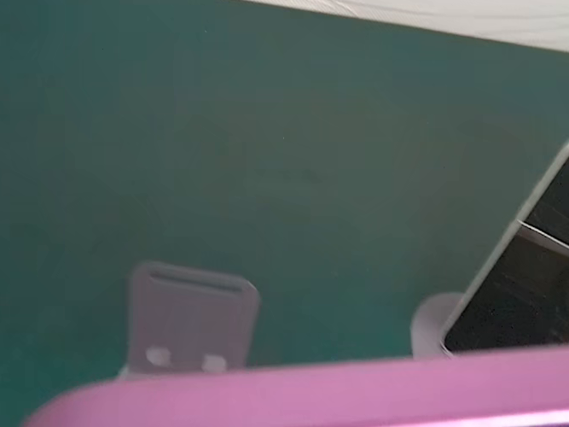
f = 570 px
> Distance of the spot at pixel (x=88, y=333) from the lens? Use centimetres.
36.9 cm
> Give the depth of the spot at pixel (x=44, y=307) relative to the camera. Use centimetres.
37.2 cm
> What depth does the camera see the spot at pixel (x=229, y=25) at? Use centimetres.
50.0 cm
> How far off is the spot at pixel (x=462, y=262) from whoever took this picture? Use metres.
0.434 m
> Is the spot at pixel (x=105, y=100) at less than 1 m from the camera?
Yes
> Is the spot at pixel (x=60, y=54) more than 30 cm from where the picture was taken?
Yes
